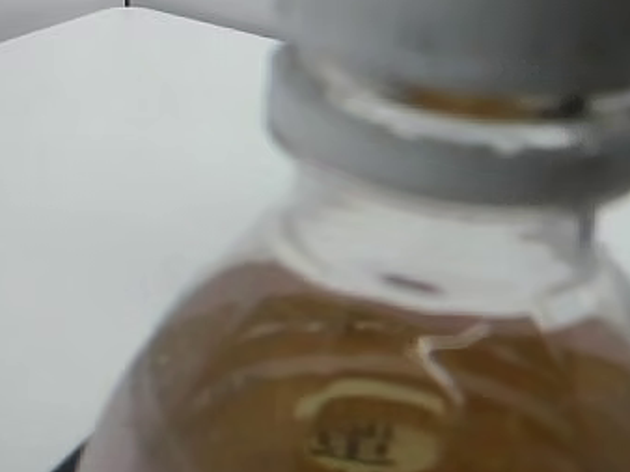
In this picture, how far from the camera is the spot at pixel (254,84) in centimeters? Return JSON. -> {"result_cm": 62}
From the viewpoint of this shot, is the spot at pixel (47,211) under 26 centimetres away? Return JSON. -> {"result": false}
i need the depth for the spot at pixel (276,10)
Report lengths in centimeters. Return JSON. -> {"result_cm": 72}
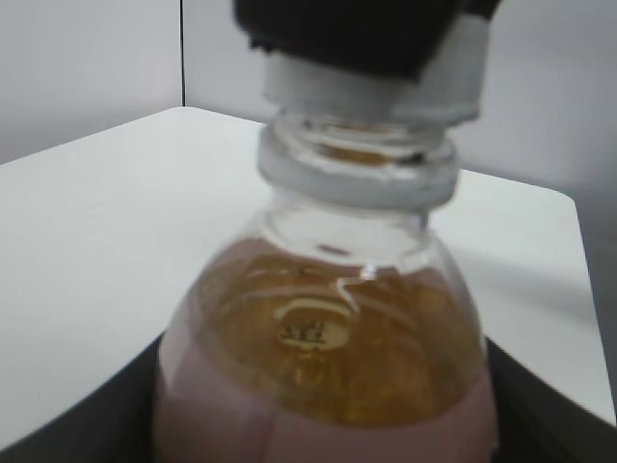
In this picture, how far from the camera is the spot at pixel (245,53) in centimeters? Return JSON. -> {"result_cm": 70}
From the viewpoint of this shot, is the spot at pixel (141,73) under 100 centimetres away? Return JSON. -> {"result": true}
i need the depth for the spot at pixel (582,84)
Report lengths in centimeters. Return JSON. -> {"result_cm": 55}
